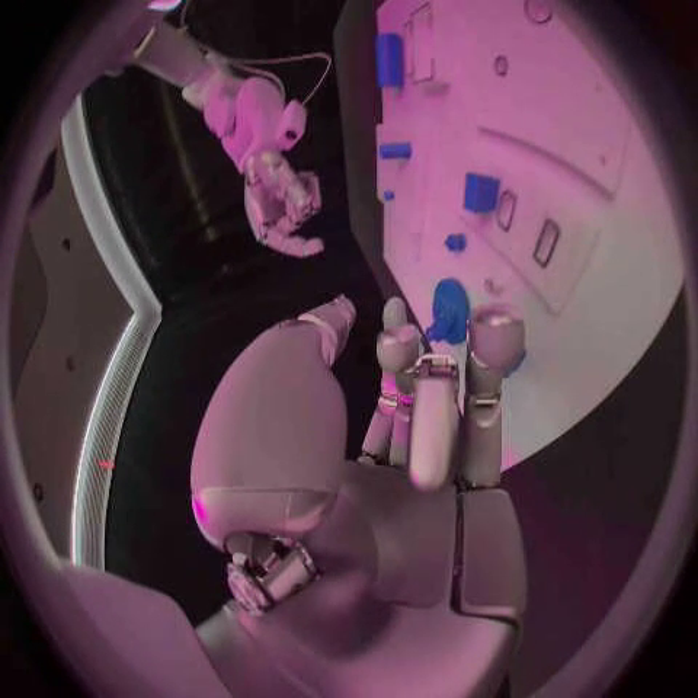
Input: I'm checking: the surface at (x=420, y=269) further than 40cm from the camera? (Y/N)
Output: N
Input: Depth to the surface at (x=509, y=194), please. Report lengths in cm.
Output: 9.0
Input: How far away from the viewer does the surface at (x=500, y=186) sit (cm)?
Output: 9.6
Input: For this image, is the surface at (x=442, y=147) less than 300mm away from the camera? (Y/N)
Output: Y
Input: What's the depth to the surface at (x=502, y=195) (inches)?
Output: 3.8
